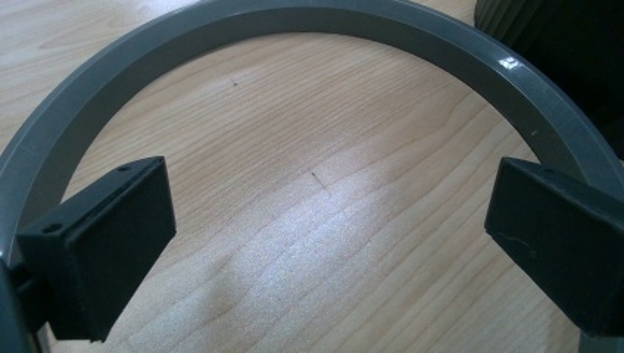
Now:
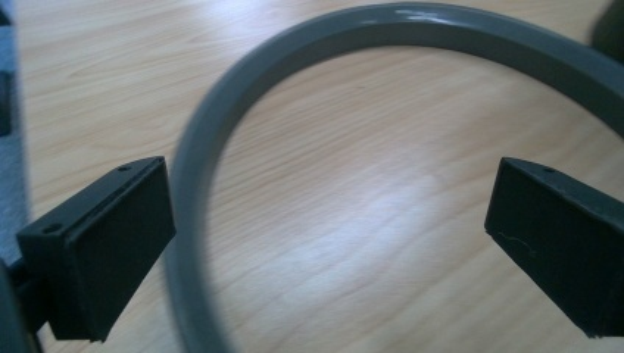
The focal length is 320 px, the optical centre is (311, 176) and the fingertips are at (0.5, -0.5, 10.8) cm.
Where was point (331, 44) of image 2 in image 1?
[200, 39]
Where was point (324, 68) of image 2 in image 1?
[198, 65]
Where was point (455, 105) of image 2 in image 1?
[337, 93]
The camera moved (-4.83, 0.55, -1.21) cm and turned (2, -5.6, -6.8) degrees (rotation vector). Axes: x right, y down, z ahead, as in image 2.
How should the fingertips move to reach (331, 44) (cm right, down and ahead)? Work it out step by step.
Match in image 1: (200, 39)
Lens distortion: small
Corrected for the turn = (200, 39) rotated by (-2, 5.6, 6.8) degrees = (251, 46)
Parallax in x = 251 - 331 = -80 px
Pixels from centre = 251 - 311 = -60 px
Depth = (focal length · move right - pixels from centre · move ahead) / parallax = (320 · (-4.83) - (-60) · (-1.21)) / (-80) = (-1545.6 - 72.6) / (-80) = -1618.2 / (-80) = 20.2 cm
Right of the camera = (x - centre x) · depth / focal length = (331 - 311) · 20.2 / 320 = 1.3 cm
Down from the camera = (y - centre y) · depth / focal length = (44 - 176) · 20.2 / 320 = -8.3 cm
From the fingertips = (right, down, depth) - fingertips = (1.3, -8.3, 20.2) - (0.5, -0.5, 10.8) = (0.8, -7.8, 9.4) cm
Would closing now pinch that exact spot? no
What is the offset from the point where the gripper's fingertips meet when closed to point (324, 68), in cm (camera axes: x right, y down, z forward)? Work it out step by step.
Match in image 1: (198, 65)
Lens distortion: small
Corrected for the turn = (198, 65) rotated by (-2, 5.6, 6.8) degrees = (246, 70)
Parallax in x = 246 - 324 = -78 px
Pixels from centre = 246 - 311 = -65 px
Depth = (focal length · move right - pixels from centre · move ahead) / parallax = (320 · (-4.83) - (-65) · (-1.21)) / (-78) = (-1545.6 - 78.65) / (-78) = -1624.25 / (-78) = 20.8 cm
Right of the camera = (x - centre x) · depth / focal length = (324 - 311) · 20.8 / 320 = 0.8 cm
Down from the camera = (y - centre y) · depth / focal length = (68 - 176) · 20.8 / 320 = -7.0 cm
From the fingertips = (right, down, depth) - fingertips = (0.8, -7.0, 20.8) - (0.5, -0.5, 10.8) = (0.3, -6.5, 10.0) cm
Would closing now pinch that exact spot? no
